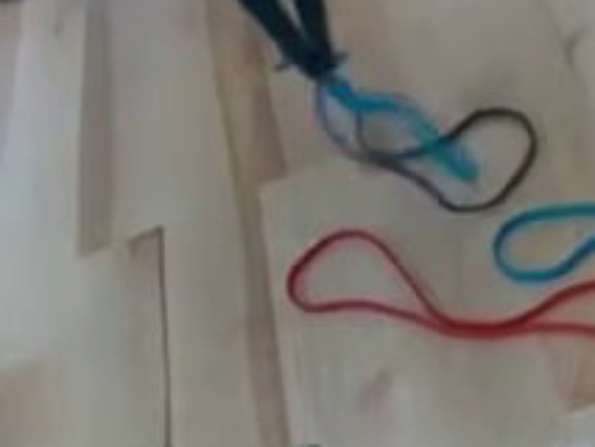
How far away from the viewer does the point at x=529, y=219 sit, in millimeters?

309 mm

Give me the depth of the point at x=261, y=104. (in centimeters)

40.7 cm

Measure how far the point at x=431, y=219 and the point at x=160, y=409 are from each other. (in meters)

0.119 m

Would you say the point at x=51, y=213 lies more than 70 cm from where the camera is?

no

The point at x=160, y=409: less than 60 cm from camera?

yes

